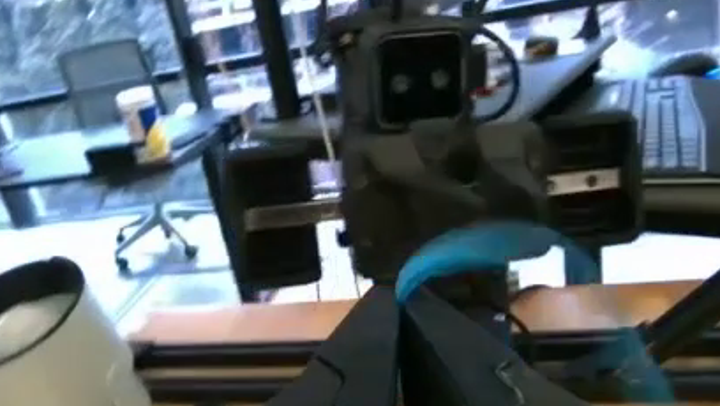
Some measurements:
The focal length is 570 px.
Is point x=604, y=117 farther from the camera than point x=195, y=39? Return JSON. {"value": false}
point x=82, y=246 vs point x=699, y=246, which is further away
Return JSON. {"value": "point x=82, y=246"}
Quick one: depth of point x=97, y=338? Answer in m. Return JSON. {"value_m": 0.41}
Has point x=156, y=281 got more than 2 meters of space between it and the camera? Return JSON. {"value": true}
how far is it point x=195, y=39 to point x=80, y=46
Answer in m. Return JSON. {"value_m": 0.60}
